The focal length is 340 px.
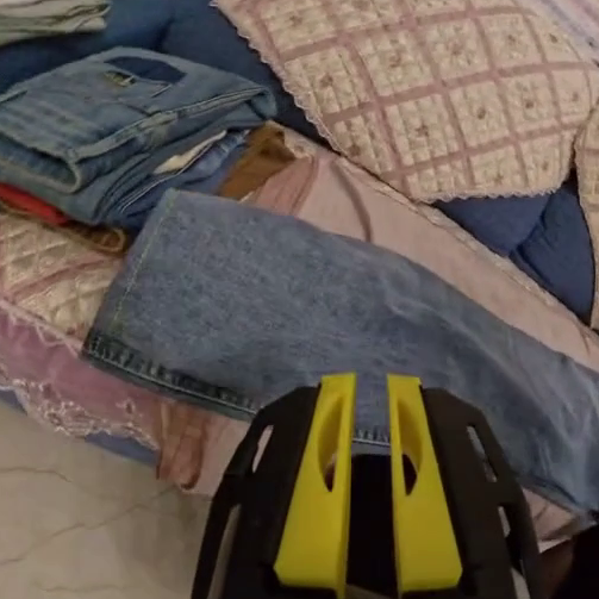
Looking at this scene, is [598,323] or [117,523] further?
[598,323]

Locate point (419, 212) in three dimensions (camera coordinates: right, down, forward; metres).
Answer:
(0.413, -0.324, 1.148)

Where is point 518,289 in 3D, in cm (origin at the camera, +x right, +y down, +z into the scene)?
(85.1, -7.5, 114.9)

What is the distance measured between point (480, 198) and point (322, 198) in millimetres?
654

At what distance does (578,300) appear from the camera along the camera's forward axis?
4.152ft

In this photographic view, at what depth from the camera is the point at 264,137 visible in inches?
36.58

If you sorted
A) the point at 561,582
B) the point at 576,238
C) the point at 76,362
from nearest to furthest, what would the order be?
the point at 76,362
the point at 561,582
the point at 576,238

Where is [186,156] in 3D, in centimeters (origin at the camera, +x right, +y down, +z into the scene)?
(-22.6, -28.2, 63.3)

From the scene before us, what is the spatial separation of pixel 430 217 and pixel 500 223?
0.32 m

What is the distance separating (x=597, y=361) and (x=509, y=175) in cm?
96.0

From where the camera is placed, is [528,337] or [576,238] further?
[576,238]

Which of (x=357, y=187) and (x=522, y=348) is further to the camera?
(x=357, y=187)

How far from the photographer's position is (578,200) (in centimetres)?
113.8

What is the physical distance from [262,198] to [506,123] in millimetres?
948

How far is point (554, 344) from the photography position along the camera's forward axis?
1.01 m

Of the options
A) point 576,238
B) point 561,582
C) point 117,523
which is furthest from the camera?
point 576,238

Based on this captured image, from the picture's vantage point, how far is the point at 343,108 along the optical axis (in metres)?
1.05

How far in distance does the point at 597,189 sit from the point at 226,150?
4.854 ft

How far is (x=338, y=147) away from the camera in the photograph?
1135 millimetres

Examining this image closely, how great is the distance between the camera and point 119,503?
3.242 feet

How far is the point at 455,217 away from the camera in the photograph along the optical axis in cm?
122.4

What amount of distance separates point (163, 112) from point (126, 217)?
0.20 metres

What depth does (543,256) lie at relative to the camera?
126.2cm
